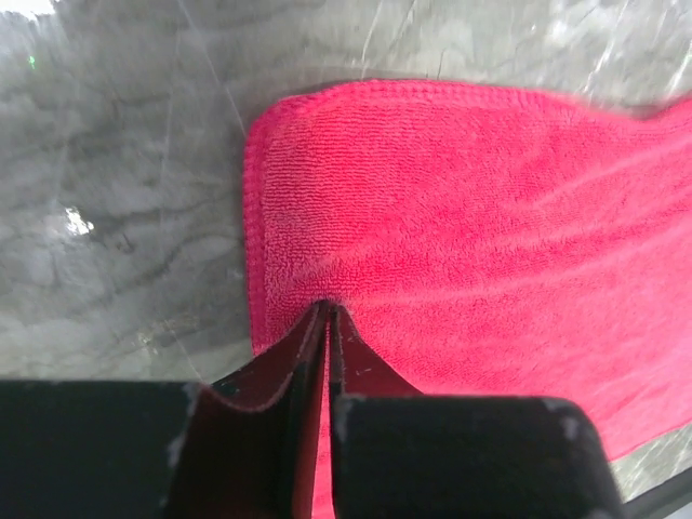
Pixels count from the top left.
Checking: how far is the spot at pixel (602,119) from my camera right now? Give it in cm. 16.1
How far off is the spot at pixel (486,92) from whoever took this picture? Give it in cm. 13.5
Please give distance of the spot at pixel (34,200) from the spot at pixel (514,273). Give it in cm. 17.4
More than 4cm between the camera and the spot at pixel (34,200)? Yep.
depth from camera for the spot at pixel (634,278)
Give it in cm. 22.7
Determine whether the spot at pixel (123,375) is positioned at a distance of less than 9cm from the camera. Nope.
